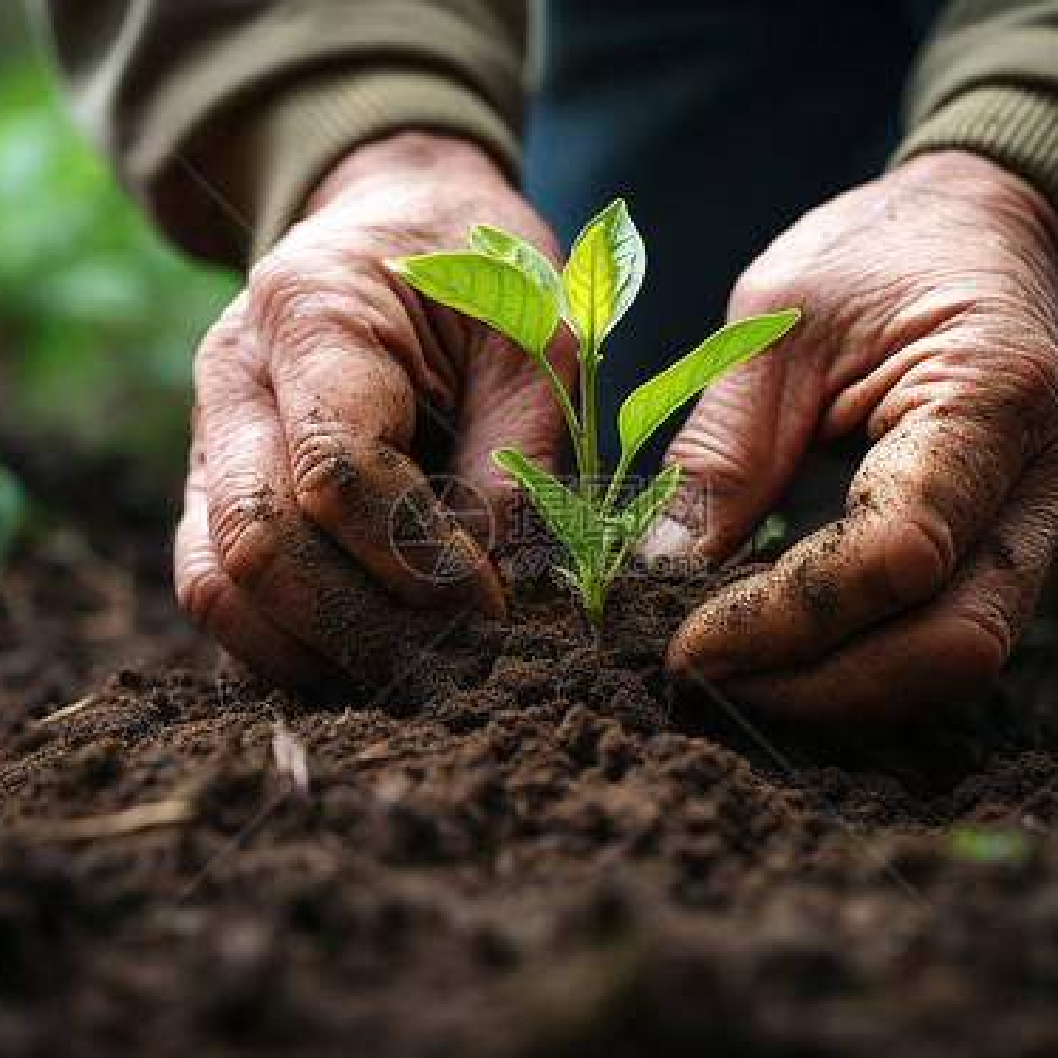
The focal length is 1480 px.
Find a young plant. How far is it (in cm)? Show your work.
Location: (592, 318)
Endpoints: (507, 233), (637, 538)
Apparent span = sqrt((637 - 507)**2 + (538 - 233)**2) = 332 px
Actual span ~ 7.2 cm
Distance = focal length * actual span / apparent span = 1480 * 7.2 / 332 = 32.1 cm
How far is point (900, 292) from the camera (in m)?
0.352
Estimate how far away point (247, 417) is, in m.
0.350
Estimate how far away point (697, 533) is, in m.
0.354
